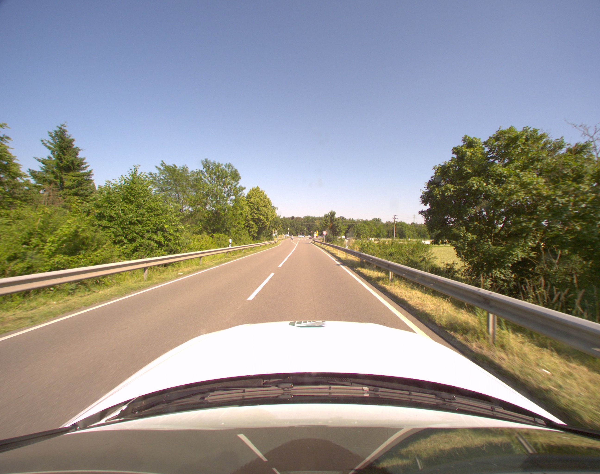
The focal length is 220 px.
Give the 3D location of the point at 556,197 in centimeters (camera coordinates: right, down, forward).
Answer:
(595, -89, 530)

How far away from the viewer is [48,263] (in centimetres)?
693

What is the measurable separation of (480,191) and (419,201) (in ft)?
6.88

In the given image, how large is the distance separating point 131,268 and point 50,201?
3070 centimetres

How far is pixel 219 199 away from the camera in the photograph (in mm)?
22105

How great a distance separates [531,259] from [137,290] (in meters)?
13.6

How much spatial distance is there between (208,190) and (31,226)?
60.0 feet

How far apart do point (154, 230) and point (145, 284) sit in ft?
18.9

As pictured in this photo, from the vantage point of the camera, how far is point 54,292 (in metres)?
6.34

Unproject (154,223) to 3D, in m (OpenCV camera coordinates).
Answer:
(-7.74, -0.60, 11.62)

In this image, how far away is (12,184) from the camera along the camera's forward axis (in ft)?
62.6

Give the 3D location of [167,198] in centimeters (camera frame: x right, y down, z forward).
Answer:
(-880, -235, 1449)

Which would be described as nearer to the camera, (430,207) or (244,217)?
(430,207)

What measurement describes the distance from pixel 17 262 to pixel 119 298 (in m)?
2.63

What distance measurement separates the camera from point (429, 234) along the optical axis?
417 inches

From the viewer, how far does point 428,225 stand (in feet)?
33.6

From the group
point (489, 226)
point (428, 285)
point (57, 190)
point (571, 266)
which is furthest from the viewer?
point (57, 190)

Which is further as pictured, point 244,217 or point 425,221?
point 244,217

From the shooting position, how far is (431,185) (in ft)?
30.7

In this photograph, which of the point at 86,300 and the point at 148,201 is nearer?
the point at 86,300

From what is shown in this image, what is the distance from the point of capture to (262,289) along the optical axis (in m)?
6.56

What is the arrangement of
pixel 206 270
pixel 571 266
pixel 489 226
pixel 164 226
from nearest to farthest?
pixel 571 266 → pixel 489 226 → pixel 206 270 → pixel 164 226

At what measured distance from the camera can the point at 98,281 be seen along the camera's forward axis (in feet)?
26.3
